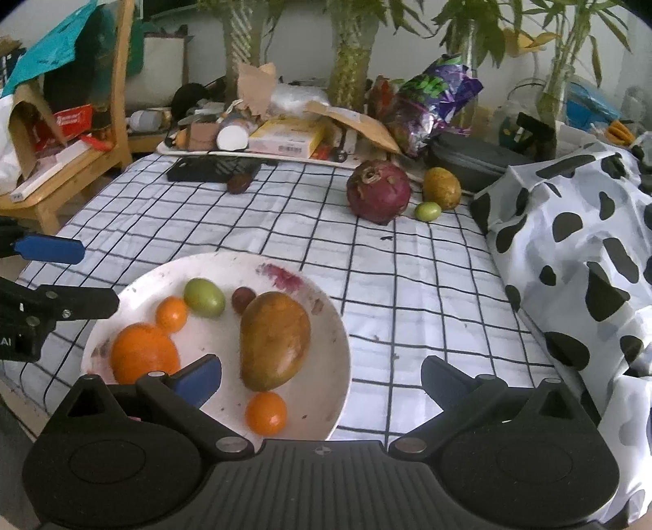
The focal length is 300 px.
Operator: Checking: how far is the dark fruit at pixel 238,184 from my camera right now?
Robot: around 385 millimeters
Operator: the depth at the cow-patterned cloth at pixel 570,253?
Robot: around 276 millimeters
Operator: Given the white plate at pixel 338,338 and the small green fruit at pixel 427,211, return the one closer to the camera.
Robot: the white plate
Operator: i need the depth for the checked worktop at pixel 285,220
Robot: around 355 millimeters
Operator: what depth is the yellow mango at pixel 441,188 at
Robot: around 381 millimeters
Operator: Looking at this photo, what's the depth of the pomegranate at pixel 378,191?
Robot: around 327 millimeters
